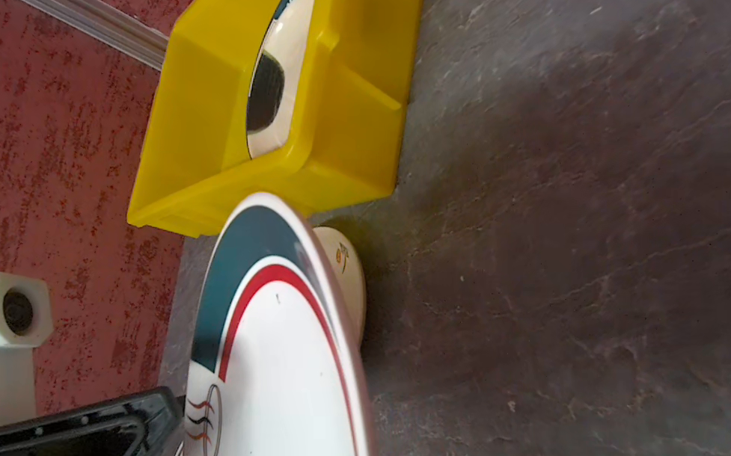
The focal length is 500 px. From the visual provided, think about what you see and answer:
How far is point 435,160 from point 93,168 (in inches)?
21.41

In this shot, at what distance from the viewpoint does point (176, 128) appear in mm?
625

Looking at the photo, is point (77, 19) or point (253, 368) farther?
point (77, 19)

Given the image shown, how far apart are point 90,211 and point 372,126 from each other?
1.634 ft

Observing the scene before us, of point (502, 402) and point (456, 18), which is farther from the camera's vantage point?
point (456, 18)

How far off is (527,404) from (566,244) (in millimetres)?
81

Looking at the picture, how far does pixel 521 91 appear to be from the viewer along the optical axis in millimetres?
320

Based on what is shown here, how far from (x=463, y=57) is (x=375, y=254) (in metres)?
0.15

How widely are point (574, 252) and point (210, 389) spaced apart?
0.19m

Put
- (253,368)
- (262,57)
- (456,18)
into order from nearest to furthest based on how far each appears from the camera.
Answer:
(253,368), (456,18), (262,57)

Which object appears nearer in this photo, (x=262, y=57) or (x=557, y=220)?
(x=557, y=220)

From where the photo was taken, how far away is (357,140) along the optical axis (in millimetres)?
359

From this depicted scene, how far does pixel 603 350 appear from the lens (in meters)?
0.23

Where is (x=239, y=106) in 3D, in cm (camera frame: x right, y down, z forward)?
(-16.1, -14.2, 66.4)

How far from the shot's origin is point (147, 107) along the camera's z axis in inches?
30.38

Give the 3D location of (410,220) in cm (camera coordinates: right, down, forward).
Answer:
(3.2, -0.3, 36.4)

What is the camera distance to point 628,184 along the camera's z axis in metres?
0.25

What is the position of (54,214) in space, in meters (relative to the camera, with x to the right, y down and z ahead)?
(-0.402, -0.013, 0.663)

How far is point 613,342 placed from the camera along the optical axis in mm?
231

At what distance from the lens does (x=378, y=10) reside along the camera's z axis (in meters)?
0.38

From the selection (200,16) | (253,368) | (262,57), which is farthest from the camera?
(200,16)

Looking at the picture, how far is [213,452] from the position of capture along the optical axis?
0.21m

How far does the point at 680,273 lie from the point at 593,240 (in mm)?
44
